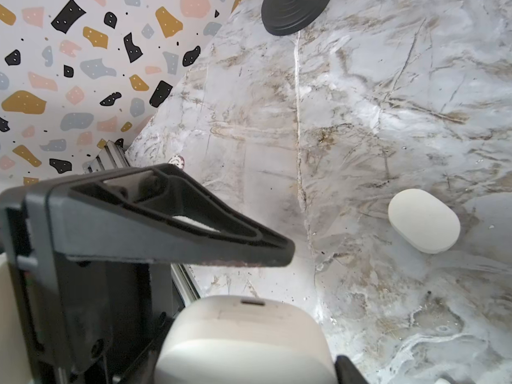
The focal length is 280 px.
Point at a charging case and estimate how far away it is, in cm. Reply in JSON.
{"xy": [243, 380], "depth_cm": 8.5}
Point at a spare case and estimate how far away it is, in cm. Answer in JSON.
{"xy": [423, 220], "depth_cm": 24.3}
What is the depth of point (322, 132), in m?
0.348
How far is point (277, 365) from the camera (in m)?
0.082
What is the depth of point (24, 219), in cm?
10.0
